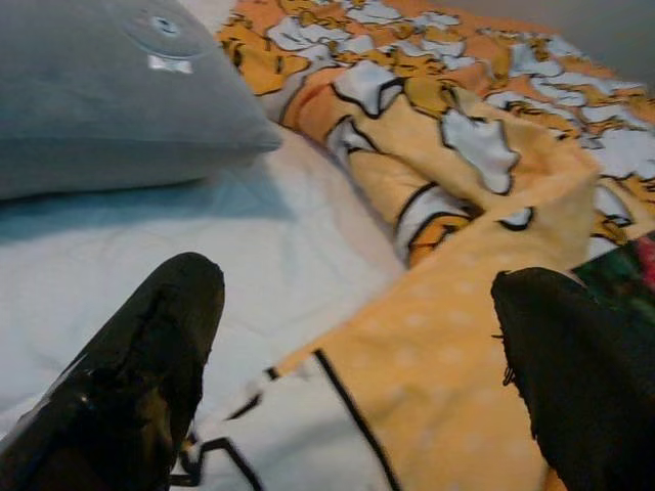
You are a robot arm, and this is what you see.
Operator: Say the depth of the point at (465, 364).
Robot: The camera is 24 centimetres from the point at (465, 364).
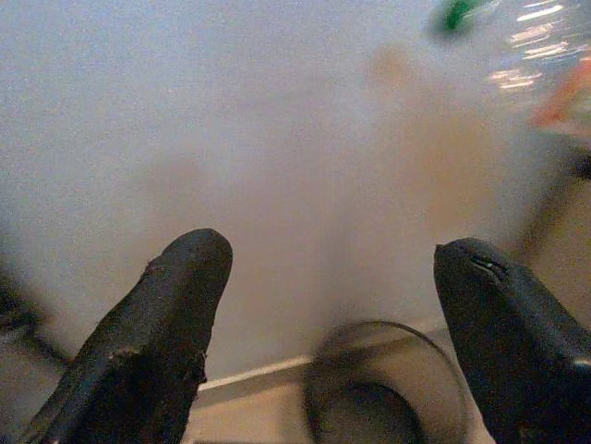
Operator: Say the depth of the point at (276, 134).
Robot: The camera is 38 centimetres from the point at (276, 134).
